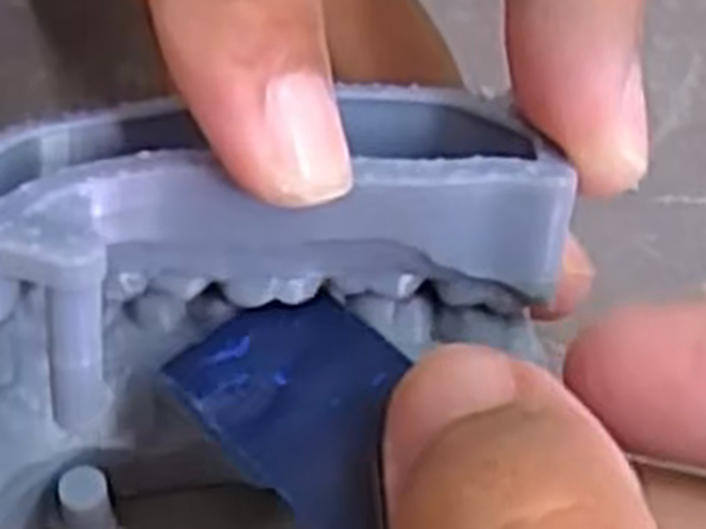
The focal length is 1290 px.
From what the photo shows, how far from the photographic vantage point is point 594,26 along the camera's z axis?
0.124 m

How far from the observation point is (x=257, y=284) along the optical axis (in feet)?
0.439

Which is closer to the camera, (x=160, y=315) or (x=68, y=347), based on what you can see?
(x=68, y=347)

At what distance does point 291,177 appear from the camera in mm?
116

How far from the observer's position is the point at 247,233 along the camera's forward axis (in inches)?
5.01

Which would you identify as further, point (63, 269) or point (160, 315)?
point (160, 315)

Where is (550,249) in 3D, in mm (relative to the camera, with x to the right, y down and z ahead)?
(20, -2, 131)

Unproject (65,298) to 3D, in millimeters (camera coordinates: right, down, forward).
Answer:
(-25, 3, 111)

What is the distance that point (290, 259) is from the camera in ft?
0.429

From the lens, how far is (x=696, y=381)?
0.119 m

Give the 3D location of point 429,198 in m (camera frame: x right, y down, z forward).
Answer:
(0.007, -0.006, 0.125)

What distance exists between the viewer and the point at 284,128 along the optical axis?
4.55 inches

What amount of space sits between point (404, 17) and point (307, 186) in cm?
4.0

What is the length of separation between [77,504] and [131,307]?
0.85 inches

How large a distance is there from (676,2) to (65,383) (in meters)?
0.125

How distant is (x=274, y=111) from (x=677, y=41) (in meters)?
0.104

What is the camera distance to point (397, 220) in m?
0.127

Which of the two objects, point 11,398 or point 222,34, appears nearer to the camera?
point 222,34

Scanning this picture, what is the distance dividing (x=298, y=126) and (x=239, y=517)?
53 mm

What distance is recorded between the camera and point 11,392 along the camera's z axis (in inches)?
5.26
